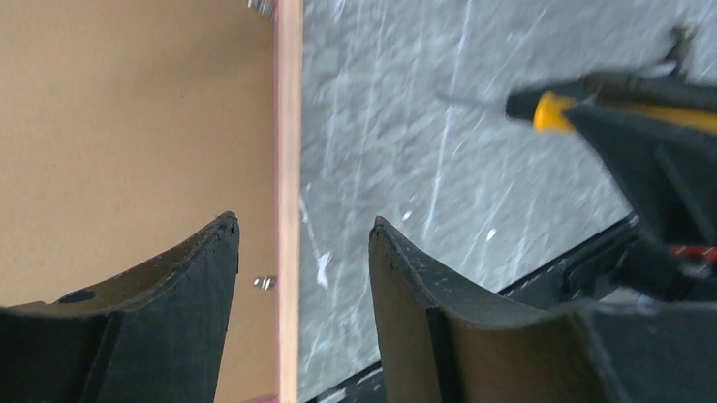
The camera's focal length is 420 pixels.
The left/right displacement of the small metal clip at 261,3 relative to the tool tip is 3.2 cm to the left.
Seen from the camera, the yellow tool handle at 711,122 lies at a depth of 16.5 cm.
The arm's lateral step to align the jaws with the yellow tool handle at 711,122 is 16.1 cm to the right.
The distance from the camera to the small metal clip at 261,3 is 25.3 cm.
